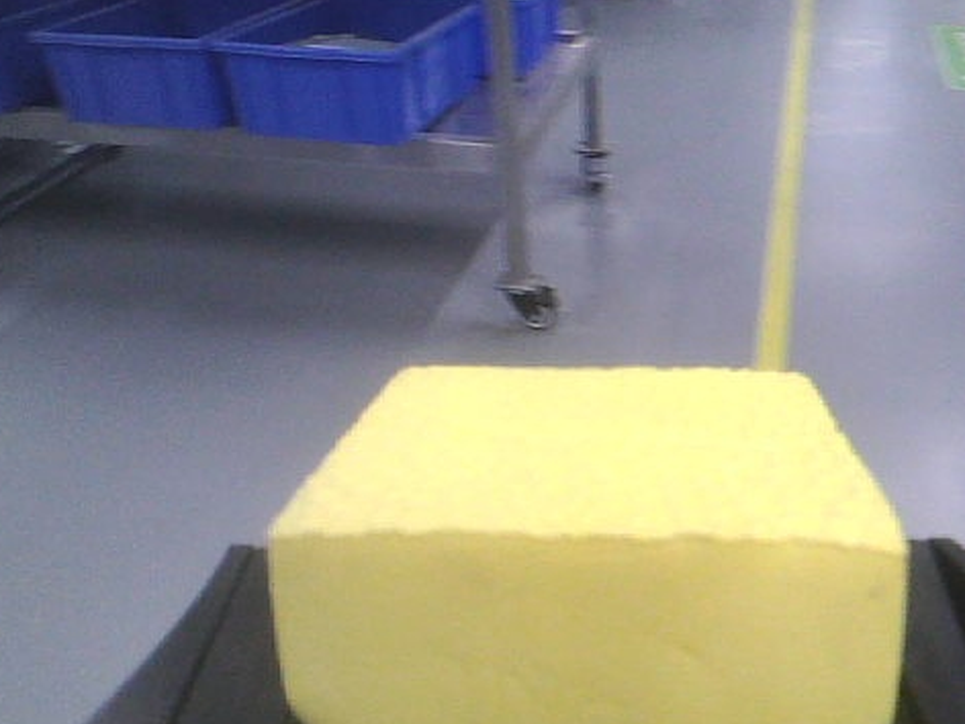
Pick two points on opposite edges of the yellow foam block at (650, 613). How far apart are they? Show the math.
Physical size ≈ 5.3 cm
Edge pixels: (274, 613), (904, 613)
Size in the image = 904 − 274 = 630 px
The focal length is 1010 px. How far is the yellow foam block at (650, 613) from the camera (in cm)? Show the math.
Depth = focal length × physical size / size in the image = 1010 × 5.3 / 630 = 8.5 cm
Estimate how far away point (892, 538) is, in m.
0.086
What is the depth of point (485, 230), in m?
2.366
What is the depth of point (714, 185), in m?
2.558
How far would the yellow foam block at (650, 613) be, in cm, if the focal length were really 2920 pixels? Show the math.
Depth = focal length × physical size / size in the image = 2920 × 5.3 / 630 = 24.6 cm
